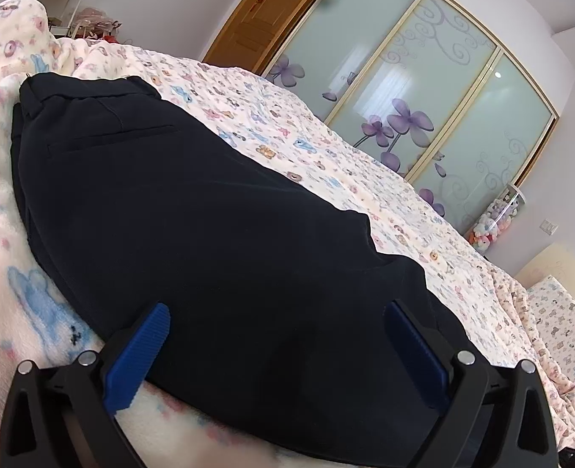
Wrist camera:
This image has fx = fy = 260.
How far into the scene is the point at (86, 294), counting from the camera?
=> Approximately 8.3 centimeters.
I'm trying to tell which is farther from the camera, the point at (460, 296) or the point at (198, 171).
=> The point at (460, 296).
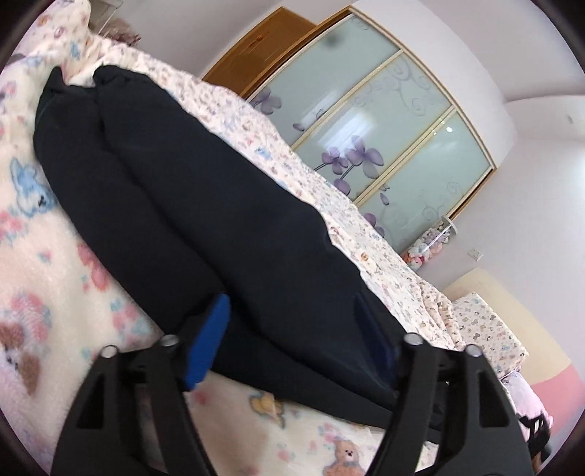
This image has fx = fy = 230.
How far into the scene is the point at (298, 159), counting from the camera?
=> Approximately 109.0 centimeters.
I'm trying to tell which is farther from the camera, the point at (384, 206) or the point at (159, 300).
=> The point at (384, 206).
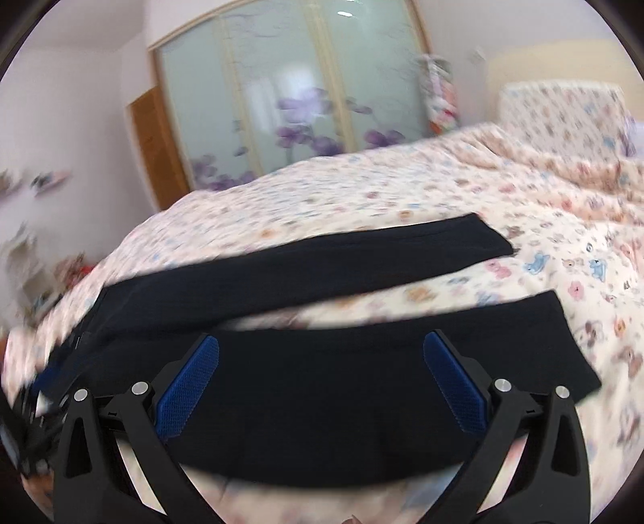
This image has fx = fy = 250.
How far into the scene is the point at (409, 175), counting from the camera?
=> Approximately 69.9 centimeters.
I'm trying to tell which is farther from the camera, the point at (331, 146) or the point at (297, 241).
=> The point at (331, 146).
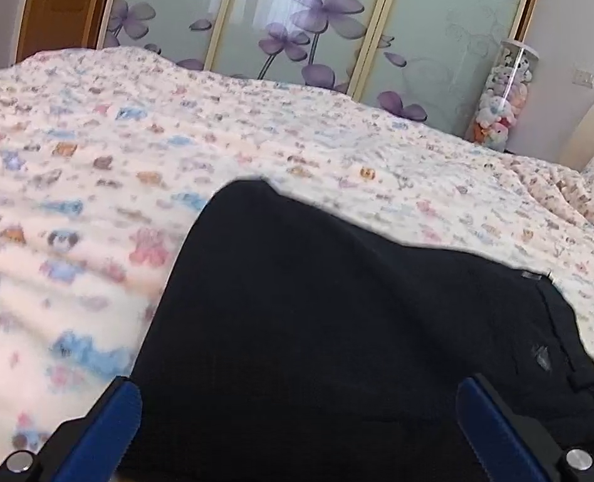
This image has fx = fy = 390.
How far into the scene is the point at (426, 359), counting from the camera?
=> Approximately 20.1 centimeters.
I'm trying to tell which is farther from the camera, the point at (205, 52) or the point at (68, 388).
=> The point at (205, 52).
